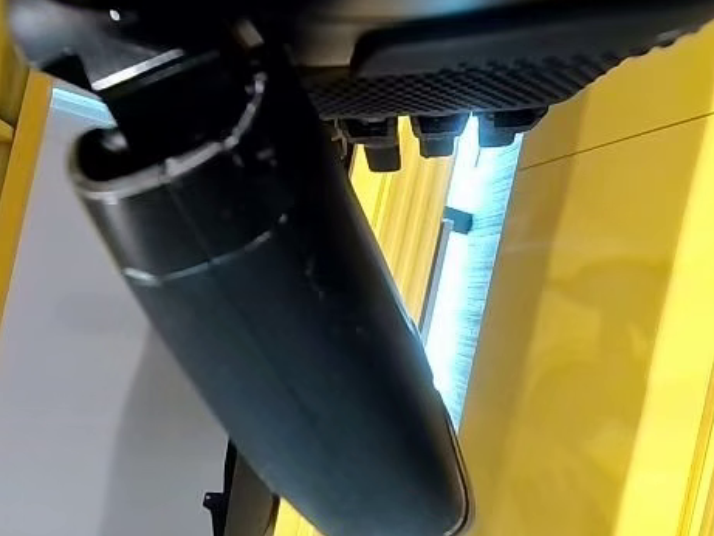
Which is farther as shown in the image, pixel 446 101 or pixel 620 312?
pixel 620 312

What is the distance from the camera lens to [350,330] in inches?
2.55

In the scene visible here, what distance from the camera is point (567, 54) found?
5.9cm

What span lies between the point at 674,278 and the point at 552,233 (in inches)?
9.59

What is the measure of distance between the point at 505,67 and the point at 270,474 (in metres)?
0.071

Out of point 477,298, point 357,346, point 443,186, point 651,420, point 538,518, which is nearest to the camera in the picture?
point 357,346

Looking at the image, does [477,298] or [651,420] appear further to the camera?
[477,298]

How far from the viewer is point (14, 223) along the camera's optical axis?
59.5 centimetres

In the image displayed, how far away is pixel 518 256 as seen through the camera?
78.2 cm

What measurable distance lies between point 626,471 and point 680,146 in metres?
0.364

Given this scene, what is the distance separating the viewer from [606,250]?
0.579 meters

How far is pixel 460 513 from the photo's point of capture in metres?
0.091

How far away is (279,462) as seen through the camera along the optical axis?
73mm

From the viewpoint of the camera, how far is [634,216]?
54.7 cm

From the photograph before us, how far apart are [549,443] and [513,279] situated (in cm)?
28.0

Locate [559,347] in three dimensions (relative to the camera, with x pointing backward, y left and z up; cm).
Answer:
(-62.2, -28.0, -10.9)

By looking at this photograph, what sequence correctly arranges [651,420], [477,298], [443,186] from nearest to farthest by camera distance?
[443,186] → [651,420] → [477,298]

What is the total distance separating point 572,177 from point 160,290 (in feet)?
2.385

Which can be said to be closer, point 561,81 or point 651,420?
point 561,81

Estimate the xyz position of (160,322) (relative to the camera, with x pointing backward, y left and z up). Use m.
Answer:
(-0.063, 0.026, -0.007)

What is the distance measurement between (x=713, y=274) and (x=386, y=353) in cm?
49.8

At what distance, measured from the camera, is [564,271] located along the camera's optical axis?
25.69 inches

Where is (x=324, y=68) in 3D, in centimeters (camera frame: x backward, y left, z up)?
(-6.4, 0.4, 2.7)
